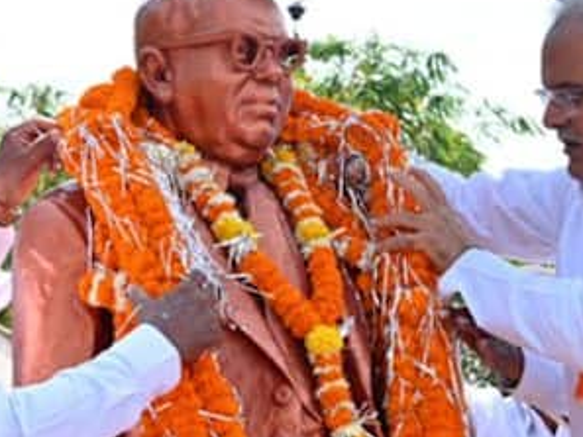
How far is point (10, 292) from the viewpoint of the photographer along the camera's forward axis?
4.36m

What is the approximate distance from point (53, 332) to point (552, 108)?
109cm

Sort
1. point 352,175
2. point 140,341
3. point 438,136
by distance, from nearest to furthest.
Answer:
point 140,341
point 352,175
point 438,136

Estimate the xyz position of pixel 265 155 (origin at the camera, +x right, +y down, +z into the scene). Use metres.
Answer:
(-0.06, -0.14, 4.44)

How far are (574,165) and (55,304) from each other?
1076 mm

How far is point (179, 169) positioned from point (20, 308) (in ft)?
1.47

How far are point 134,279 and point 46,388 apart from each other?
0.34 m

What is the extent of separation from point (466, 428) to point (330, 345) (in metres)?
0.38

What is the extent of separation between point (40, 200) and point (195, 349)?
22.1 inches

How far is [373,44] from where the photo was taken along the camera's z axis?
818 inches

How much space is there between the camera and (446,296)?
4099mm

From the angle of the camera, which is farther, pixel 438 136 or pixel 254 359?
pixel 438 136

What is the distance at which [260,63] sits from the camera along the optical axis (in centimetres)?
421

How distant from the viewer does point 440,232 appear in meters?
4.21

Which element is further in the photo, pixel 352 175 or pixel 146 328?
pixel 352 175

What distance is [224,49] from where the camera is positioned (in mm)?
4206

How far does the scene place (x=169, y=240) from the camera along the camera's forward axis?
403cm

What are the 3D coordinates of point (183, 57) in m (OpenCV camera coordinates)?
(-0.22, -0.33, 4.24)

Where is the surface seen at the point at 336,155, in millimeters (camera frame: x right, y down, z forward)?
(100, -139, 4530)

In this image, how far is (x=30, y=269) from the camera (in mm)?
4053

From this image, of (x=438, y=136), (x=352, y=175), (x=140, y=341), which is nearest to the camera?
(x=140, y=341)

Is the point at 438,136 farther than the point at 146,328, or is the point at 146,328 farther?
the point at 438,136

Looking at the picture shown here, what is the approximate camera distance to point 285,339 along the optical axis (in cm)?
417
